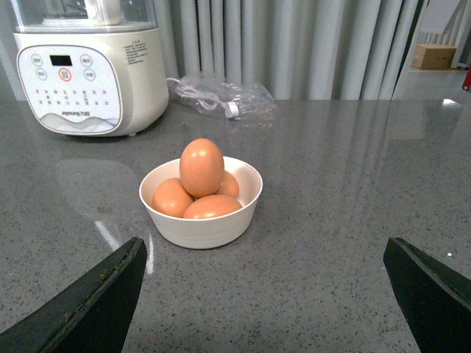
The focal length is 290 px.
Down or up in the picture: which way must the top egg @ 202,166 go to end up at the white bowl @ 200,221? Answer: down
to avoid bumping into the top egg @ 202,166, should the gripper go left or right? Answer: right
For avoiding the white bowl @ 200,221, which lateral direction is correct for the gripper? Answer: right
